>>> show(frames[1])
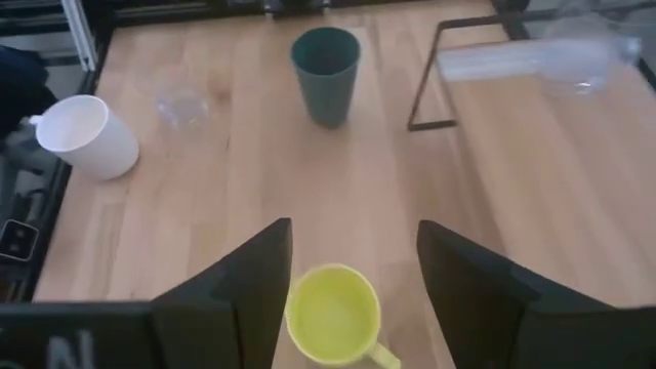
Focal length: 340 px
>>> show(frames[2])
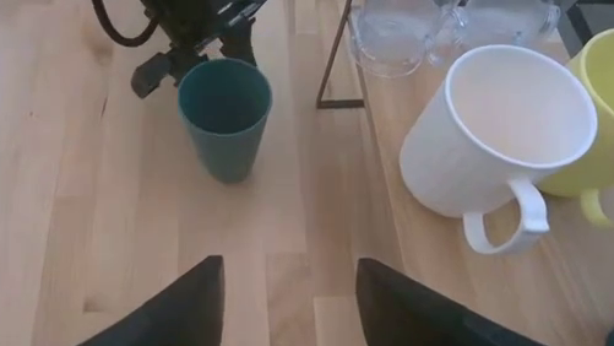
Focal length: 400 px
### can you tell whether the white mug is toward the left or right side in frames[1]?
Left.

